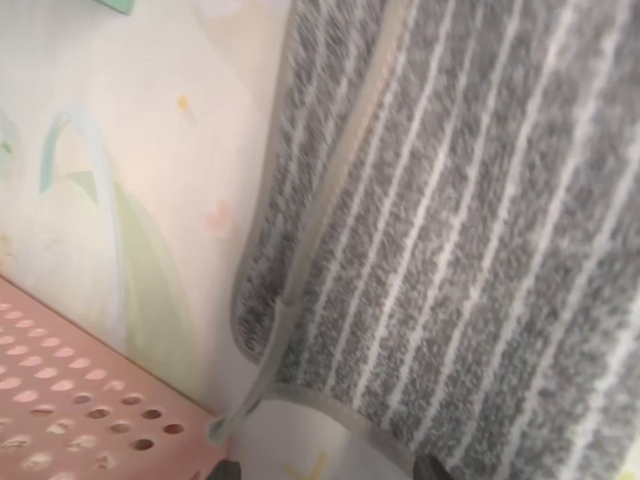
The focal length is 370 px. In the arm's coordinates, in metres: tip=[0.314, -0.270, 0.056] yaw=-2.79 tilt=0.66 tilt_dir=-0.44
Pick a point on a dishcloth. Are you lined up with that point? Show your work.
Dishcloth: pixel (524, 186)
Going straight down, the gripper lands at: (389, 389)
Error right in the picture ≈ 0.043 m
Error up in the picture ≈ 0.065 m
Picture right, in the arm's axes = (cos(yaw), sin(yaw)) = (cos(-2.79), sin(-2.79)) = (-0.939, -0.344)
Picture up, in the arm's axes = (-sin(yaw), cos(yaw)) = (0.344, -0.939)
Move = error right * picture right + error up * picture up = 0.043 * (-0.939, -0.344) + 0.065 * (0.344, -0.939) = (-0.018, -0.076) m
New position = tip + move = (0.314, -0.270) + (-0.018, -0.076) = (0.296, -0.346) m
Length of the move = sqrt((-0.018)^2 + (-0.076)^2) = 0.078 m
Lined up (within 0.02 m)? 0.078 >= 0.02, so no
